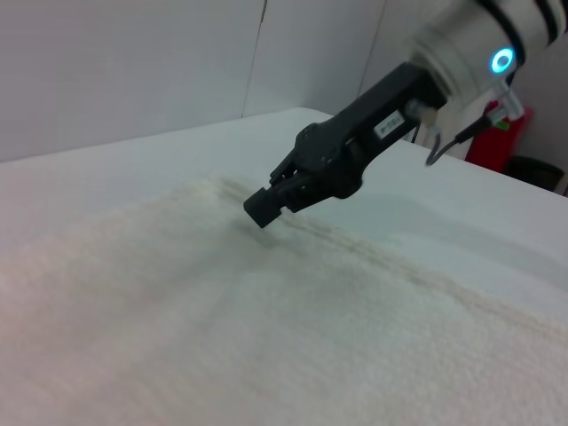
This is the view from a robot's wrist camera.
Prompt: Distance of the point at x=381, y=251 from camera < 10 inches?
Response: nope

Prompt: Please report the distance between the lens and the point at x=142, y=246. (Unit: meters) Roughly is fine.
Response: 0.34 meters

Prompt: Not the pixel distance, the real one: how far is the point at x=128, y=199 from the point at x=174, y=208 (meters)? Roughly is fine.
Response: 0.04 meters

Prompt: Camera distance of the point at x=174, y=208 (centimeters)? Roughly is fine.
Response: 40 centimeters

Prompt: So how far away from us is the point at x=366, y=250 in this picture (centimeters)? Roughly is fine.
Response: 41 centimeters

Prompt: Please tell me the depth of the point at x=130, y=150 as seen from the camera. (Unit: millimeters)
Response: 500 millimeters

